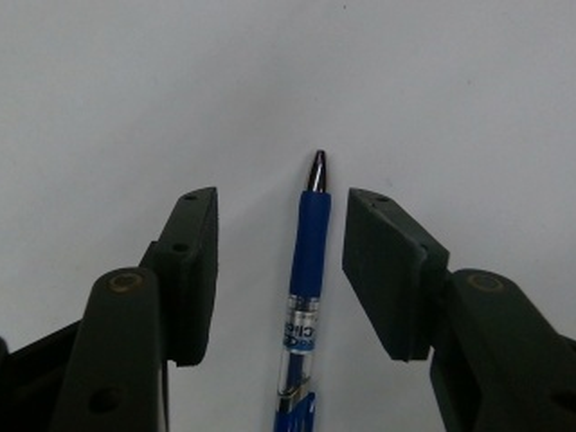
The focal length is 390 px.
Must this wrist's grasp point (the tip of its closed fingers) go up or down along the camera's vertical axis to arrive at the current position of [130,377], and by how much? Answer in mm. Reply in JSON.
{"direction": "down", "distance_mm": 20}

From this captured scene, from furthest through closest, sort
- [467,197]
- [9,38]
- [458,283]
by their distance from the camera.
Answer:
[9,38]
[467,197]
[458,283]

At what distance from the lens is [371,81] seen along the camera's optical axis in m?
0.155

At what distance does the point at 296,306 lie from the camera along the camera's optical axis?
14.5cm

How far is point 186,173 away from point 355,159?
0.069 meters

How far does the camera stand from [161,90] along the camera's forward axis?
16.3cm

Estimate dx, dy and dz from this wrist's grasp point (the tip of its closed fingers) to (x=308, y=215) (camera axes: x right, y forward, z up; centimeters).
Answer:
(0.7, 3.3, 0.2)

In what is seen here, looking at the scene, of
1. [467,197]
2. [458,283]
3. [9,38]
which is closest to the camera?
[458,283]

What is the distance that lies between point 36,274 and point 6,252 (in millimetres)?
19

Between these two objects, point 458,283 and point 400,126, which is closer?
point 458,283

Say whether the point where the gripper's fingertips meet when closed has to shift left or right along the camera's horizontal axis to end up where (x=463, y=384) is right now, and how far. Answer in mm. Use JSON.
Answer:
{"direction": "right", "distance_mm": 29}

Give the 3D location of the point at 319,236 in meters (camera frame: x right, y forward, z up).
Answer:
(0.011, 0.146, -0.008)

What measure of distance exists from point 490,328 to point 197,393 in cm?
12.8

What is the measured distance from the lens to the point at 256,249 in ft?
0.514

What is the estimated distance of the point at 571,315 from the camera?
14.6cm

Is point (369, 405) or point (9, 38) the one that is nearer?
point (369, 405)

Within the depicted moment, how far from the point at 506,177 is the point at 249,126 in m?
0.099

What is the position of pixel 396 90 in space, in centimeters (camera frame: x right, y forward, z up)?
(4.2, 15.4, 4.8)

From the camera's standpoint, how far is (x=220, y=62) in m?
0.161

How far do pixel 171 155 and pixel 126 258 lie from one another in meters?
0.048

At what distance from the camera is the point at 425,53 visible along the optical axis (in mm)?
154

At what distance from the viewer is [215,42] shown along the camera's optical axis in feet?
0.530

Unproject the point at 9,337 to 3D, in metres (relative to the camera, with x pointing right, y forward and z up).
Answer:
(-0.125, 0.165, -0.055)

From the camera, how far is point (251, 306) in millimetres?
156

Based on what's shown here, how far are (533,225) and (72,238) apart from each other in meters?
0.184

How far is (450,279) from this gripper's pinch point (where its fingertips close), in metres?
0.048

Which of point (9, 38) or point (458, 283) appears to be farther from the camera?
point (9, 38)
